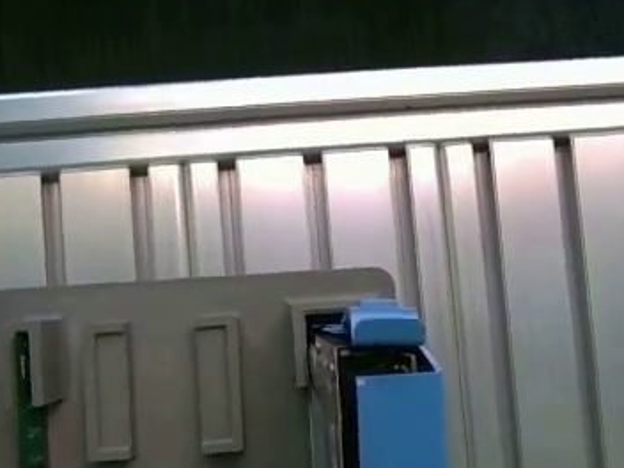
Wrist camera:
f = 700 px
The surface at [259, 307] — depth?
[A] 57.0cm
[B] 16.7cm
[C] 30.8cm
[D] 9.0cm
[C] 30.8cm
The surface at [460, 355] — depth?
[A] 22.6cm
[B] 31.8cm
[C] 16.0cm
[B] 31.8cm
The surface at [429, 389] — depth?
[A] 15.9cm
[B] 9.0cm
[A] 15.9cm
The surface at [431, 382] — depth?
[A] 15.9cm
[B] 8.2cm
[A] 15.9cm
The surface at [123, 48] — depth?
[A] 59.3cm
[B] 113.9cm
[B] 113.9cm
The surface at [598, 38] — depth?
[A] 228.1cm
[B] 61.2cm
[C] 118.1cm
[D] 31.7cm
[C] 118.1cm
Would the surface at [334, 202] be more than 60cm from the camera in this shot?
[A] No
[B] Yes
[A] No
